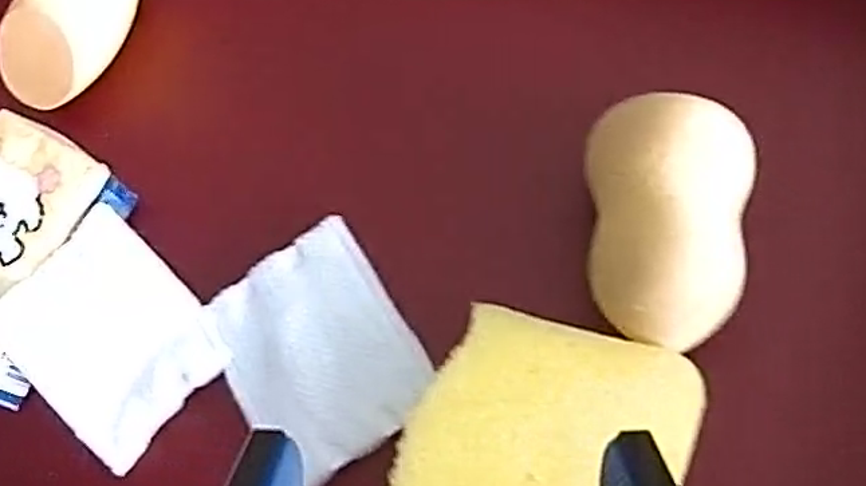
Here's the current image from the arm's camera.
Assuming the egg-shaped puff seen at column 70, row 38 stays put, should the tissue pack be carried down or up in the picture to reach it?
Answer: Up.
Which way across the photo must the peanut-shaped puff seen at column 668, row 233 be dragged so that it reaches the tissue pack? Answer right or left.
Answer: Left.
From this view, does the peanut-shaped puff seen at column 668, row 233 appear narrower than 20 mm?
Answer: No.
Which horizontal direction must the egg-shaped puff seen at column 70, row 38 itself travel to be centred in the picture?
Answer: Right.
is the yellow sponge down or up from the egg-shaped puff seen at column 70, row 38 in the photo? one word answer
Answer: Down.
